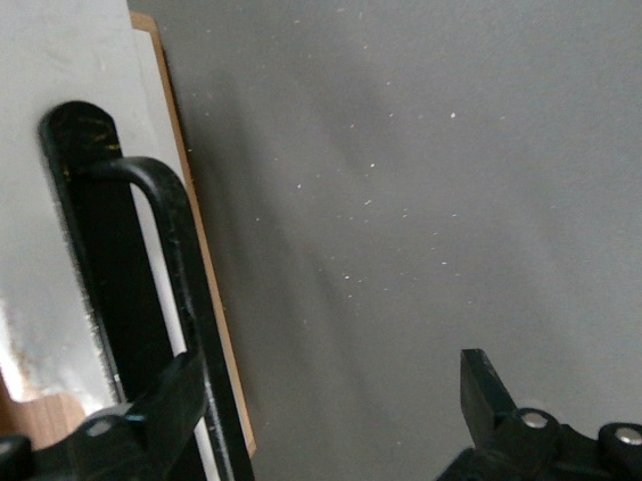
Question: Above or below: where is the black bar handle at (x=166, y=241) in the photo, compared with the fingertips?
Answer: above

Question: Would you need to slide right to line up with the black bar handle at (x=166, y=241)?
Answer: no

